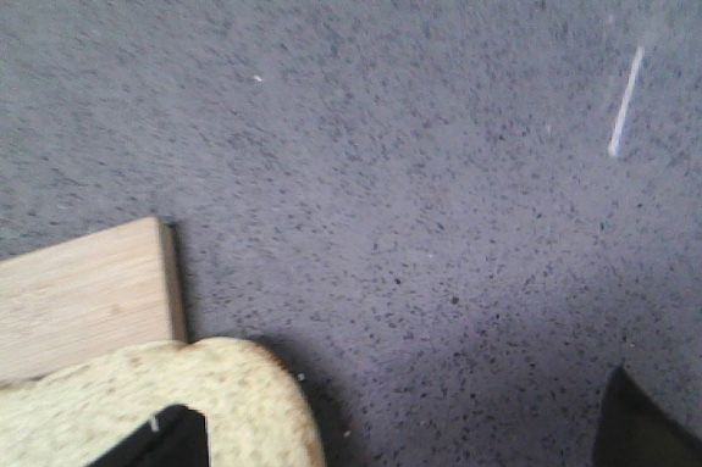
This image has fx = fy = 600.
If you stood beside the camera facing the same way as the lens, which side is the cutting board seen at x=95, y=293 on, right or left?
left
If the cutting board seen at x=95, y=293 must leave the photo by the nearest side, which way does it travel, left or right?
left
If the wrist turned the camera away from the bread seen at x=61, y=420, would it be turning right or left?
right
